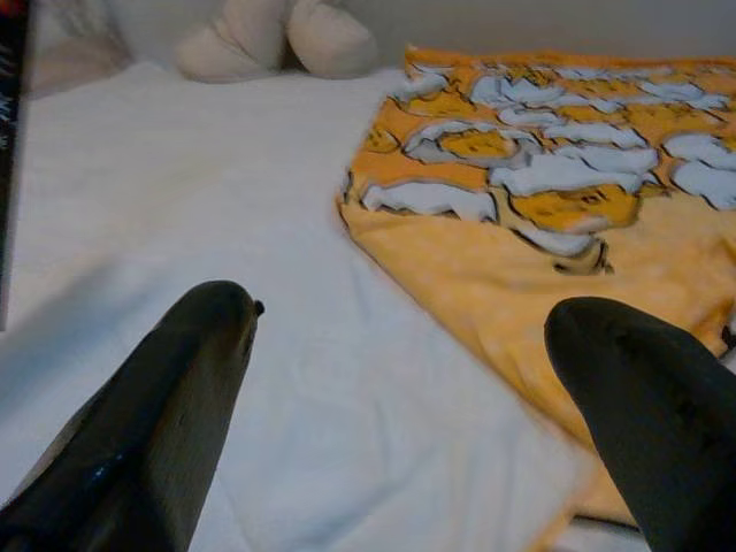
Between the spot at pixel 427,248 and the spot at pixel 641,400, the one that comes first in depth is the spot at pixel 641,400.
The depth at the spot at pixel 216,514 is 23.3 cm.
Between the spot at pixel 641,400 and the spot at pixel 427,248, the distance is 32.2 cm.
Of the spot at pixel 452,431 and the spot at pixel 711,224, the one with the larger depth is the spot at pixel 711,224.
In this photo, of the spot at pixel 436,404 and the spot at pixel 562,234, the one closer to the camera is the spot at pixel 436,404.
